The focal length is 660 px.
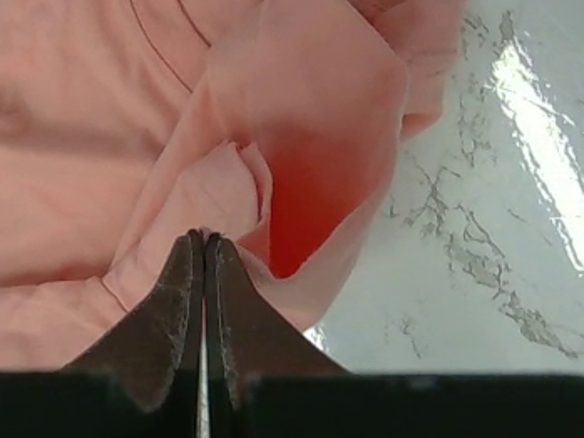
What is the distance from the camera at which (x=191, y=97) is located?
271 mm

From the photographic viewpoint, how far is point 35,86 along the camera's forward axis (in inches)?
11.90

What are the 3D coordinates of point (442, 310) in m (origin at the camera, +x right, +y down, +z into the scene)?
(0.062, 0.038, 0.288)

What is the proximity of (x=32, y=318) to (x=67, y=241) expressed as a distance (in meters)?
0.04

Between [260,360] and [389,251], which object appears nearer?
[260,360]

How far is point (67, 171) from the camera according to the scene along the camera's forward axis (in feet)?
1.02

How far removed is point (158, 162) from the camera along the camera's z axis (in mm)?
285

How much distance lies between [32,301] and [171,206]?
0.377ft

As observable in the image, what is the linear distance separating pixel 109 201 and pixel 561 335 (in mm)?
205

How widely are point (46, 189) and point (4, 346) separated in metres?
0.09

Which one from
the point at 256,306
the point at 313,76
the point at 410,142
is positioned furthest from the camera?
the point at 410,142

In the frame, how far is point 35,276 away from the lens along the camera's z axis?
332 mm

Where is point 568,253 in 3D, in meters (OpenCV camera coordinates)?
(0.106, 0.013, 0.269)

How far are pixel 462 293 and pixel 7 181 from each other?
224 mm

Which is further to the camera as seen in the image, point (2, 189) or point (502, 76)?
point (2, 189)

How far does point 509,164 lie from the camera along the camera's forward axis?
0.26 metres

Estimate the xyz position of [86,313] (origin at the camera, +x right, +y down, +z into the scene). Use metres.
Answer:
(-0.100, 0.046, 0.313)

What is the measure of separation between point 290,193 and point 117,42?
0.11m

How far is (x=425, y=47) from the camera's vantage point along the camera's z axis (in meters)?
0.24

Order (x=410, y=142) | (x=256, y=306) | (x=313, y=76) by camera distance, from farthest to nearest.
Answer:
(x=410, y=142) → (x=313, y=76) → (x=256, y=306)

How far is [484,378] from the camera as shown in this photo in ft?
0.12

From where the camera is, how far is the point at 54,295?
31.9cm

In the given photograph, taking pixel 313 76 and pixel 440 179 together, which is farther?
pixel 440 179
